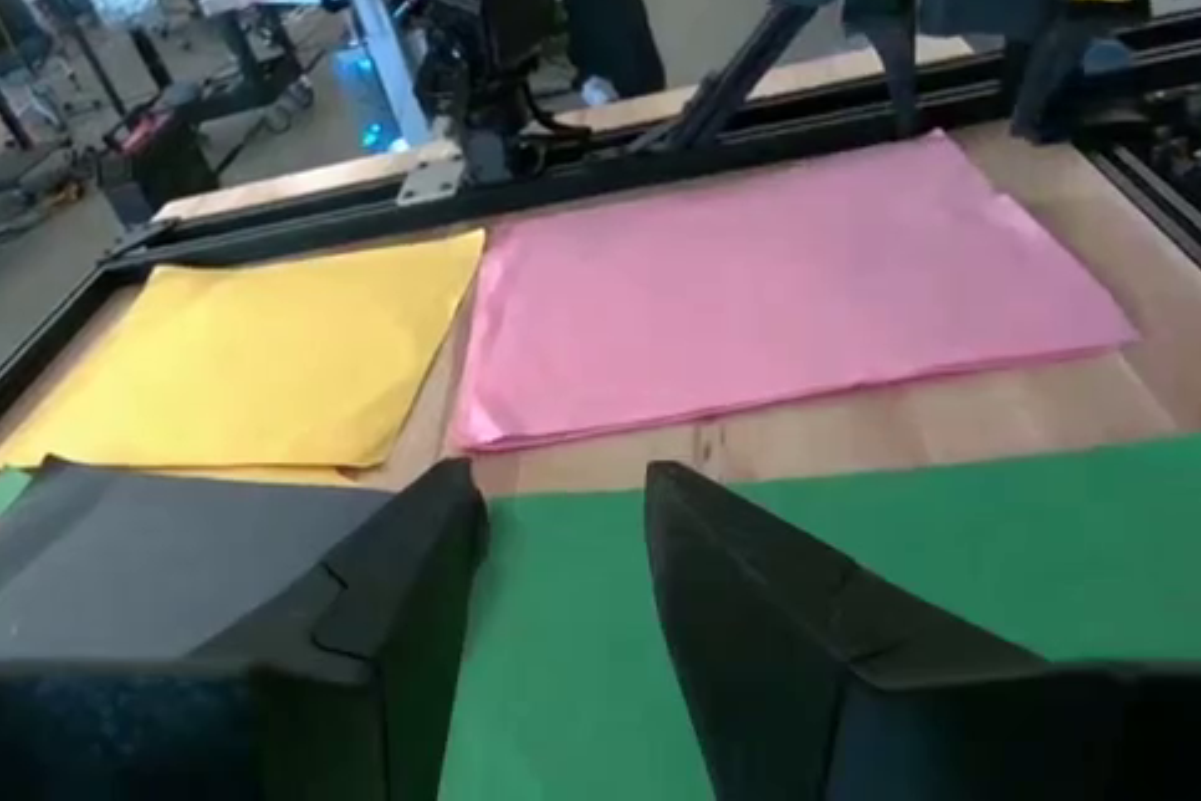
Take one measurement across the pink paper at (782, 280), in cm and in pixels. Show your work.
Real span ≈ 32.5 cm
Endpoints: (470, 332), (1056, 236)
Span in the image = √((1056 − 470)² + (332 − 236)²) = 594 px
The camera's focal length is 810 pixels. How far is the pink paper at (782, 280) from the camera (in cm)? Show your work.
Depth = focal length × real span ÷ span in the image = 810 × 32.5 ÷ 594 = 44.3 cm
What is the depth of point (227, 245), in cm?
69.4
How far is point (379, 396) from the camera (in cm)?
47.9
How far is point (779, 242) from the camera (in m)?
0.487
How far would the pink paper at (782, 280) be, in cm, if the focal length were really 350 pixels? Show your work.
Depth = focal length × real span ÷ span in the image = 350 × 32.5 ÷ 594 = 19.1 cm
